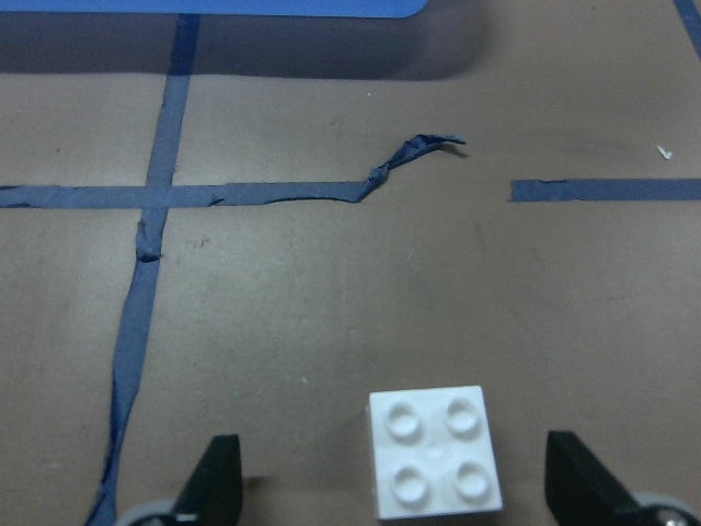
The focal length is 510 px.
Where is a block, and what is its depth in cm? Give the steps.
Position in the image: (432, 443)
Edges: (374, 456), (490, 447)
Span in the image = sqrt((490 - 374)**2 + (456 - 447)**2) = 116 px
True span ~ 3.1 cm
Depth = focal length * true span / span in the image = 510 * 3.1 / 116 = 13.6 cm
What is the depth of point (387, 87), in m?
0.22
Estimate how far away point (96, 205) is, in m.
0.19
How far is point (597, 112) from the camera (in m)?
0.22
